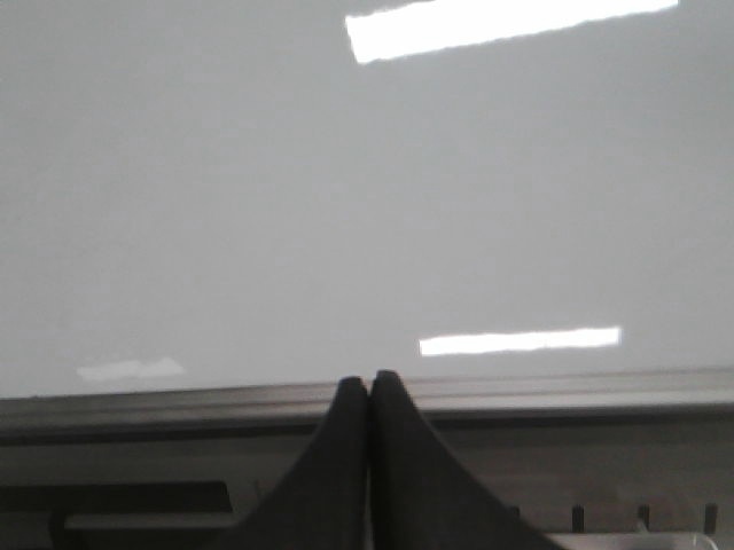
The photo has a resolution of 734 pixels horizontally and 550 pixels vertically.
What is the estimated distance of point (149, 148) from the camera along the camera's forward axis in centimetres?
36.3

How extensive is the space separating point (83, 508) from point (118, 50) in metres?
0.329

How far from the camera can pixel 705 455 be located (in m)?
0.315

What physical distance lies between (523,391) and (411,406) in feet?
0.712

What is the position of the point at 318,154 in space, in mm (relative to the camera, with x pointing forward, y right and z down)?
(342, -33, -66)

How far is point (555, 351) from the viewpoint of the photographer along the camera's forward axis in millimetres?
299

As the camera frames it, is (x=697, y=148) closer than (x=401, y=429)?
No

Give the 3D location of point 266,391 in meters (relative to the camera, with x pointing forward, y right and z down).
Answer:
(0.321, -0.060, 0.073)

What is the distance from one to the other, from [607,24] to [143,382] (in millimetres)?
341

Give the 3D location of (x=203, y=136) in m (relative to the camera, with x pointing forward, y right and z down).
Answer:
(0.357, -0.107, -0.080)

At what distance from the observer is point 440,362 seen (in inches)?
12.16

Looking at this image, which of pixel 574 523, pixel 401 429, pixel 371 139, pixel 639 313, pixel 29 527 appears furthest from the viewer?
pixel 29 527

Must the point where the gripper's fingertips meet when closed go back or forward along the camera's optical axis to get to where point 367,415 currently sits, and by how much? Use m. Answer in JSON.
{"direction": "back", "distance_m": 0.022}

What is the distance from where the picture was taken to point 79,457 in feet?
1.185

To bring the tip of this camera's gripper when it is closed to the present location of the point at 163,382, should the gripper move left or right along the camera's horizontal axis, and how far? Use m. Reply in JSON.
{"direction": "left", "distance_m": 0.124}

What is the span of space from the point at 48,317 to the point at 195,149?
0.140m

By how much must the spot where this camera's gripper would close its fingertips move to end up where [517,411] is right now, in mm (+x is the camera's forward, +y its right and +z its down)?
(177, 76, 46)

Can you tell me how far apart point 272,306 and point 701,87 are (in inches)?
10.54

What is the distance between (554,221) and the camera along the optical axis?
0.310 metres

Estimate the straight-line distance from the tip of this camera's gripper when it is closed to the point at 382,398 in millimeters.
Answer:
18

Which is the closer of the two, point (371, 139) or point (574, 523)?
point (371, 139)

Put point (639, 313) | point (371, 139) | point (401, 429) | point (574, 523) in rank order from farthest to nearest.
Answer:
1. point (574, 523)
2. point (371, 139)
3. point (639, 313)
4. point (401, 429)

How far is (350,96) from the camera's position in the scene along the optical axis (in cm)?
34.4

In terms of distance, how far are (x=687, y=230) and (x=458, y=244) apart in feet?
0.390

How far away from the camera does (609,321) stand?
0.297 metres

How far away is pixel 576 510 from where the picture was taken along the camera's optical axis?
1.205ft
